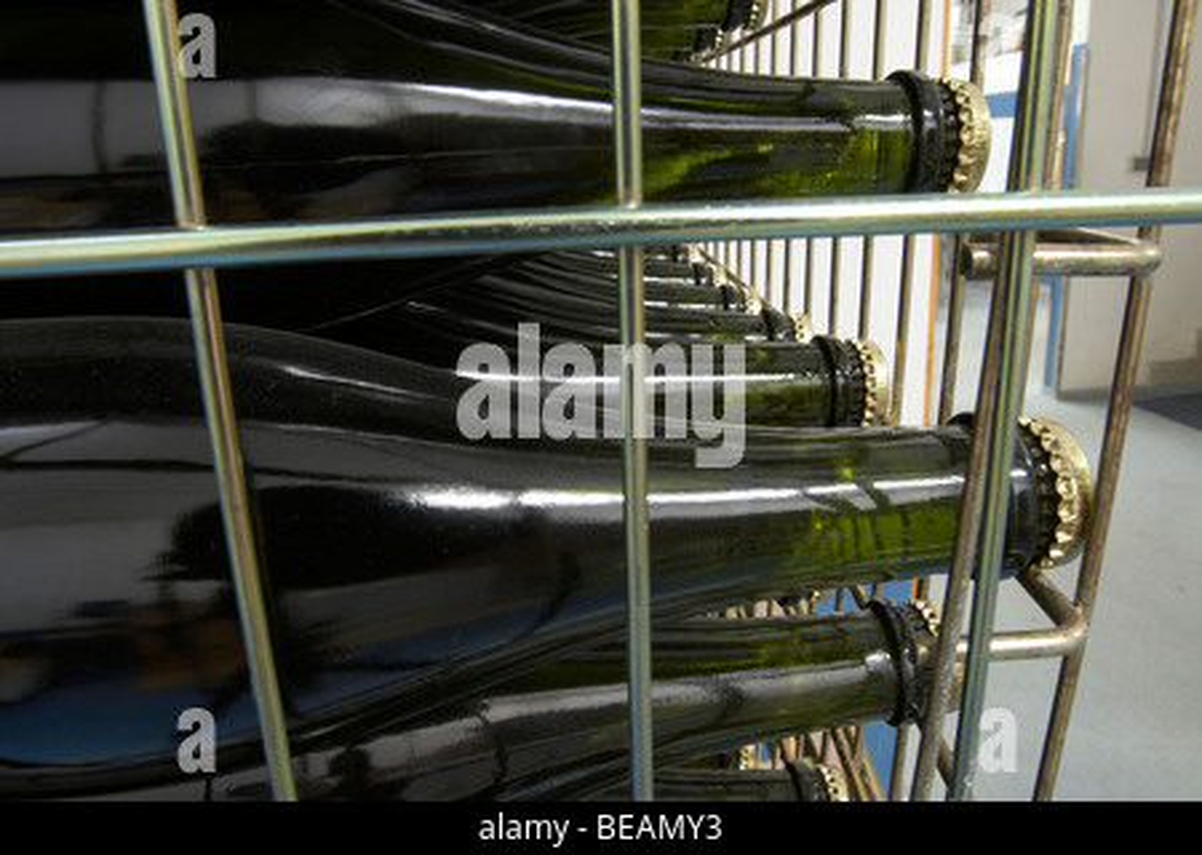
Camera-to-dark green bottle near (x=591, y=714) range?
Answer: ~0.337 m
Give the 3D distance separating point (x=482, y=145) and the dark green bottle near (x=591, y=714).
Answer: ~0.153 m
What's the z-distance of the gold bottle cap near (x=1064, y=490) from the camera?
Answer: ~0.282 m
